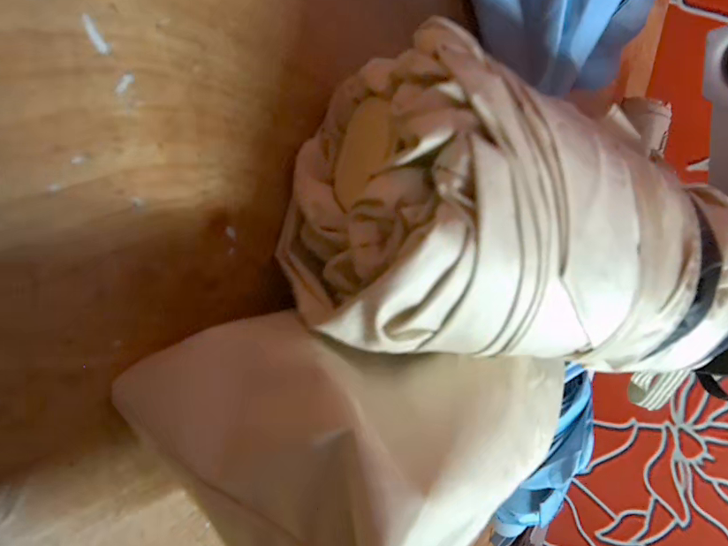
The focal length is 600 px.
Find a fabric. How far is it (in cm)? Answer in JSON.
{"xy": [491, 225], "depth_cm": 10.9}
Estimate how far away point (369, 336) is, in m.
0.11
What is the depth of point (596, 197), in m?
0.13
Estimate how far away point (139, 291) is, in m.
0.10
